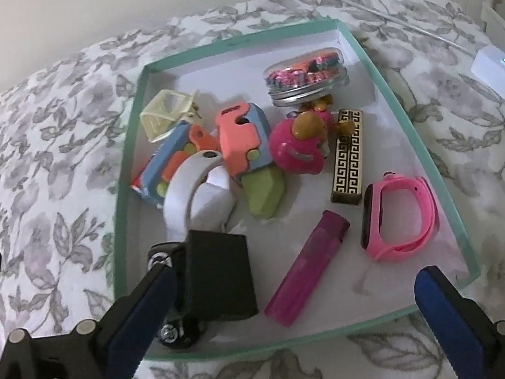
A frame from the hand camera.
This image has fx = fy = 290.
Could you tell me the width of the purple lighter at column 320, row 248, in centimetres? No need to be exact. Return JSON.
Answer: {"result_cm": 2}
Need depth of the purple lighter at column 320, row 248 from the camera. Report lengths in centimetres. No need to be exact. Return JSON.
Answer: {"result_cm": 18}
